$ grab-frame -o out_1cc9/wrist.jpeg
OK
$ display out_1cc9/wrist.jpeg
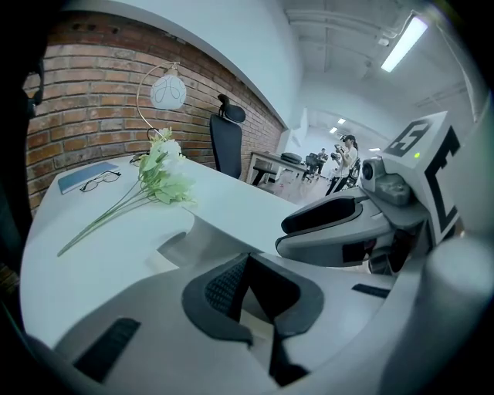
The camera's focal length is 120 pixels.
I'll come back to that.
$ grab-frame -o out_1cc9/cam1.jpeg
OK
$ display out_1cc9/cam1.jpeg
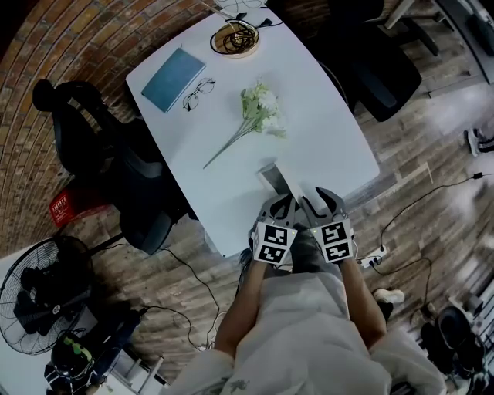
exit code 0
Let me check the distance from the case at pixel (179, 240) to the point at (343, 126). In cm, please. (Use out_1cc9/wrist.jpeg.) 515 cm
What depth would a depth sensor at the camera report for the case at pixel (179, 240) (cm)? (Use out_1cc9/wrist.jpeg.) 15 cm
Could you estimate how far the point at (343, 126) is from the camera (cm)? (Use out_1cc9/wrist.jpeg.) 302 cm
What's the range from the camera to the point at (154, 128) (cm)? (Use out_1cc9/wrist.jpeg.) 48 cm
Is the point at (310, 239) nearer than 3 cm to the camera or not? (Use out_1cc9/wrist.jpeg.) No
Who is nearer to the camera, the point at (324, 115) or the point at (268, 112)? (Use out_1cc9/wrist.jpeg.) The point at (268, 112)
